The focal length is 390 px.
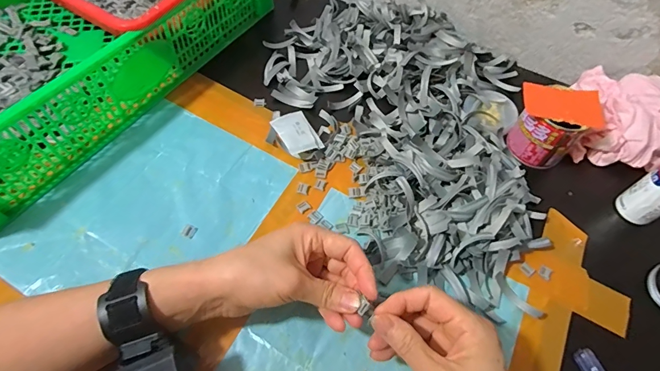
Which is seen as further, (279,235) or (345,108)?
(345,108)

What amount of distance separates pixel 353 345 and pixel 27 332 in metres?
0.246

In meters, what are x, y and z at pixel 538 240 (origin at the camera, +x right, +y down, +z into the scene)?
(0.209, 0.056, 0.393)

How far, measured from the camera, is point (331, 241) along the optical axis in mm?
314

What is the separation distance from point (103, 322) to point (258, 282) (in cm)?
11.4

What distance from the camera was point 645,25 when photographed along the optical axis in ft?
1.477

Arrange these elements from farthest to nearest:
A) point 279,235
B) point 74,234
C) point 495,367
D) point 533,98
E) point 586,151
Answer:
point 586,151 > point 533,98 > point 74,234 > point 279,235 > point 495,367

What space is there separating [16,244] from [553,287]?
20.62 inches

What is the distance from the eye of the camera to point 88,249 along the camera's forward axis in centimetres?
37.7

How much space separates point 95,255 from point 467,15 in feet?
1.773

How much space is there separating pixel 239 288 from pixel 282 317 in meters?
0.087

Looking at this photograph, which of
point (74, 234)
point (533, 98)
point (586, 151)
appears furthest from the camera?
point (586, 151)

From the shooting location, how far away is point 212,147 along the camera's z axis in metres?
0.455

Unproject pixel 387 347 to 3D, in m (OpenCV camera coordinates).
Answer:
(0.045, 0.126, 0.305)

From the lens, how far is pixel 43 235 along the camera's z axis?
38.2 cm

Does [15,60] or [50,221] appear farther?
[15,60]

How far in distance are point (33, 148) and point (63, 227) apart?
8.1 centimetres

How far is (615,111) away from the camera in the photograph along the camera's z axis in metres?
0.447

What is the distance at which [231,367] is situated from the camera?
33.4 cm

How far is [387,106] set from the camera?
0.501 meters

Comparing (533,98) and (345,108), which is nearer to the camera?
(533,98)

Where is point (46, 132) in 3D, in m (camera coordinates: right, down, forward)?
(-0.281, -0.053, 0.388)

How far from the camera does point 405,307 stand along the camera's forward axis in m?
0.294
